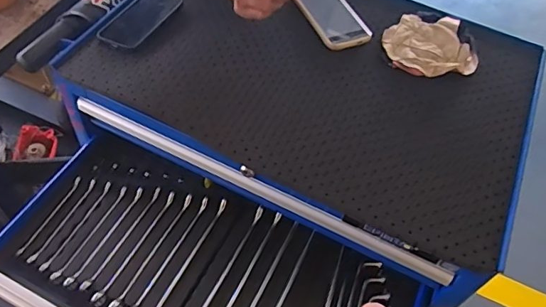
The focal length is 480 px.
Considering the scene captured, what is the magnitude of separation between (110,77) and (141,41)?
0.290 ft

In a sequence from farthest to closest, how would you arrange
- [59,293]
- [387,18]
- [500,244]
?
[387,18], [59,293], [500,244]

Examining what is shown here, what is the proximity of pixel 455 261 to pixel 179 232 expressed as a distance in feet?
1.302

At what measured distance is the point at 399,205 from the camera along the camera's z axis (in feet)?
2.061

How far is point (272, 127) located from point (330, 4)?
300 mm

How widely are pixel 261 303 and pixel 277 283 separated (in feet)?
0.126

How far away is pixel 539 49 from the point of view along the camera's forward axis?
837 millimetres

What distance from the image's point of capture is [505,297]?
2095 millimetres

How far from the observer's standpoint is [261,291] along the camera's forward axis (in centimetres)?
70.1

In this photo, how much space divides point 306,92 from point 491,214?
30.6 centimetres

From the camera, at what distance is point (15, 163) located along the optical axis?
1558 millimetres

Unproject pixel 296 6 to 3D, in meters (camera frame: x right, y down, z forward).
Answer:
(0.040, -0.250, 0.814)

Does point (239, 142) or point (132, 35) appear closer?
point (239, 142)

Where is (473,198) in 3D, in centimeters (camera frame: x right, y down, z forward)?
(26.6, 6.0, 64.5)

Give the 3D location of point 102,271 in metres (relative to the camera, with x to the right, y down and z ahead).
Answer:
(-0.248, 0.171, 0.701)

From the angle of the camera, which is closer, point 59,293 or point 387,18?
point 59,293

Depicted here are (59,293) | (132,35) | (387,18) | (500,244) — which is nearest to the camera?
(500,244)

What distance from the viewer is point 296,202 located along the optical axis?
2.294 feet

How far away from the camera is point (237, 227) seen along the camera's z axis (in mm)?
756

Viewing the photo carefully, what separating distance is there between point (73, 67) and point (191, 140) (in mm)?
218

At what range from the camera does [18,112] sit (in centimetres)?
190.2

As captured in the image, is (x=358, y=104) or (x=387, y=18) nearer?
(x=358, y=104)

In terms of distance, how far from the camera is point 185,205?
76.7cm
